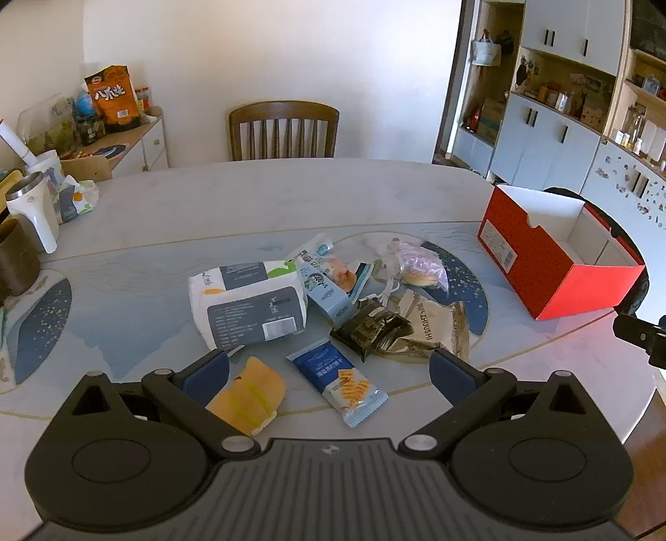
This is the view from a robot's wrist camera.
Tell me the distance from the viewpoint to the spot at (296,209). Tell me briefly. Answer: Roughly 20.9 inches.
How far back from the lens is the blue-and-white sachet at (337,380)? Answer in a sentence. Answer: I'd estimate 11.2 inches.
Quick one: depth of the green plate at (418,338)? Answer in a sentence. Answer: The camera can't see the green plate from here.
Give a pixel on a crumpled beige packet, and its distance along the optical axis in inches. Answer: (435,324), 12.4 inches
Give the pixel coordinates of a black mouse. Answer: I don't see a black mouse.
